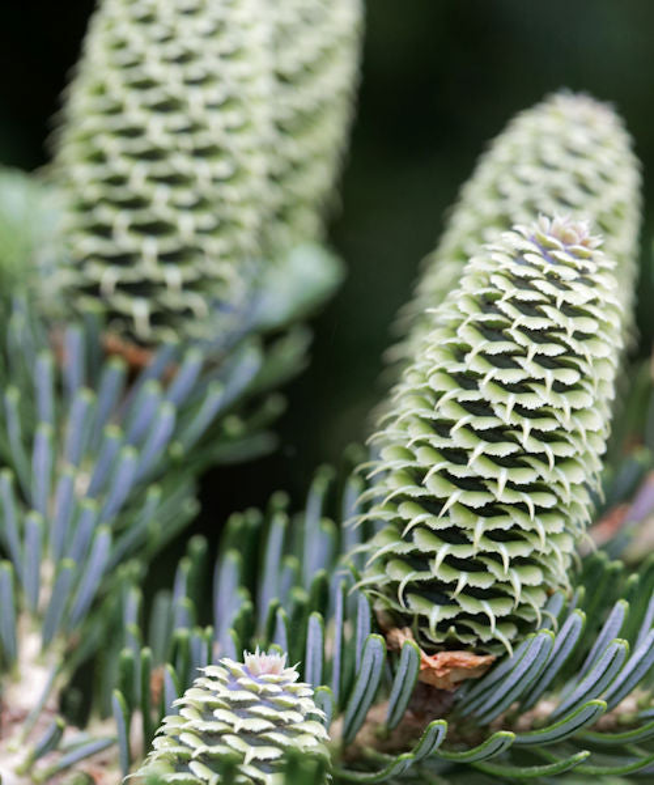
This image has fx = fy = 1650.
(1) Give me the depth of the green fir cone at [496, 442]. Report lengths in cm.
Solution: 19.3 centimeters
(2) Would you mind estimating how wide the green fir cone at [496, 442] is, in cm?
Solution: 2.6 centimeters
